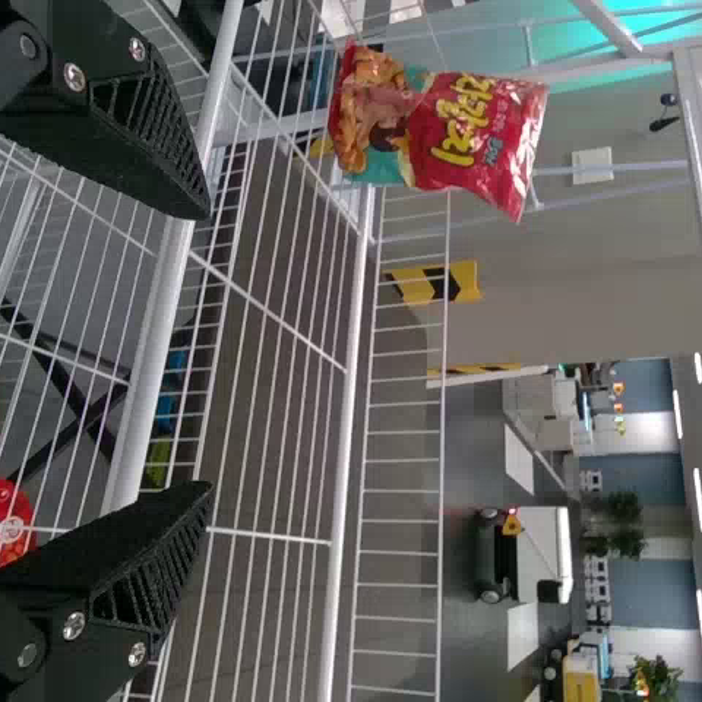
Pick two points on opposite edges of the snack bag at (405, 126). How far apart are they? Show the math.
Physical size ~ 20.8 cm
Opposite edges: (331, 111), (534, 154)
Size in the image = sqrt((534 - 331)**2 + (154 - 111)**2) = 208 px
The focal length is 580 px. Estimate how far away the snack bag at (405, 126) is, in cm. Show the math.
Distance from the camera = focal length * physical size / size in the image = 580 * 20.8 / 208 = 58.0 cm
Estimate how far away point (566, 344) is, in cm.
215.3
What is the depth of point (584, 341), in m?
2.116
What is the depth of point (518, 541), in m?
4.565
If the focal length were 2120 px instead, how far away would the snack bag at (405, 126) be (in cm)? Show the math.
Distance from the camera = focal length * physical size / size in the image = 2120 * 20.8 / 208 = 212.0 cm
